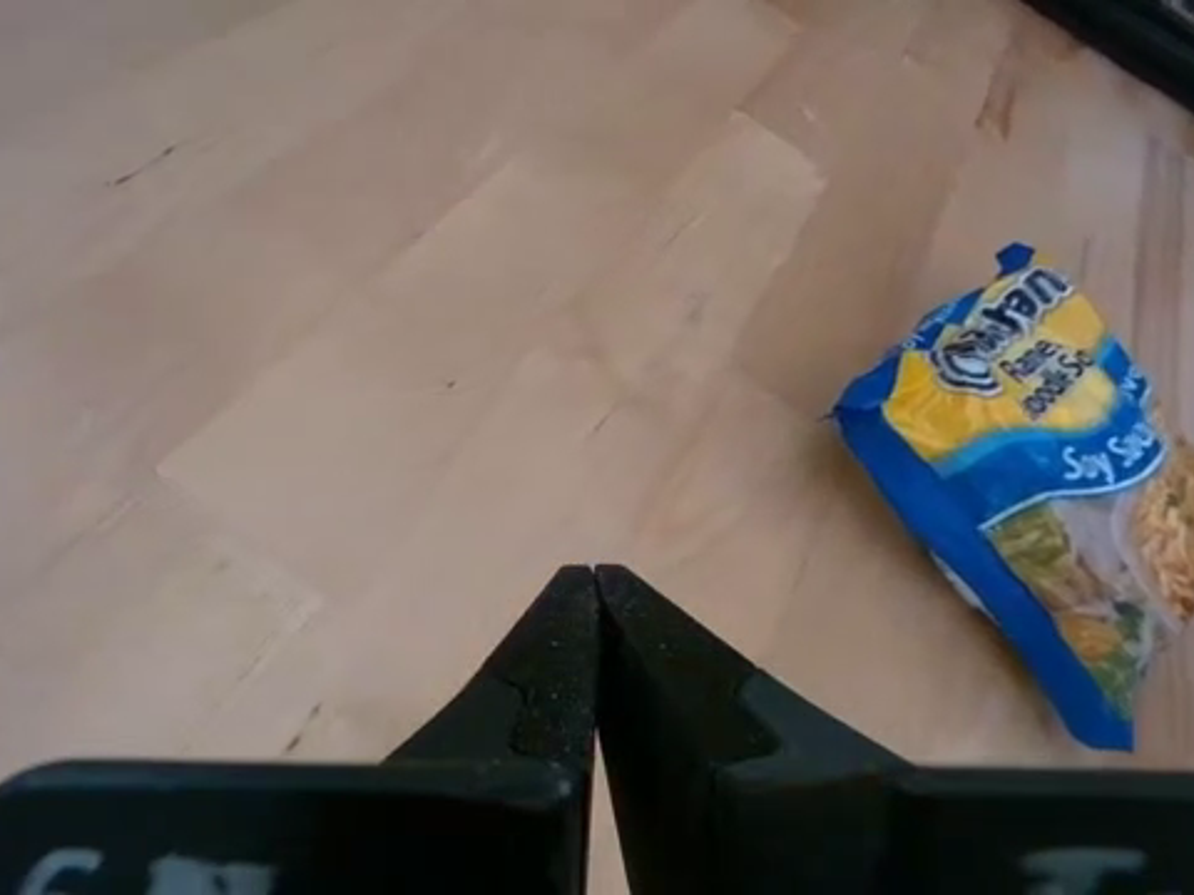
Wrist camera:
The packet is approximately 0.11 m in width.
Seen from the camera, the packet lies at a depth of 0.21 m.
